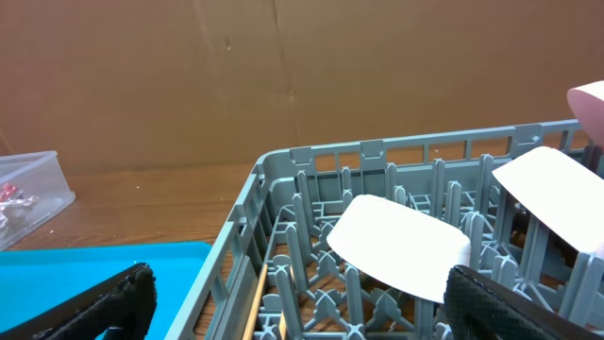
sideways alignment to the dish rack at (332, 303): Right by 2.9 cm.
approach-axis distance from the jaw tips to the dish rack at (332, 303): 12.4 cm.
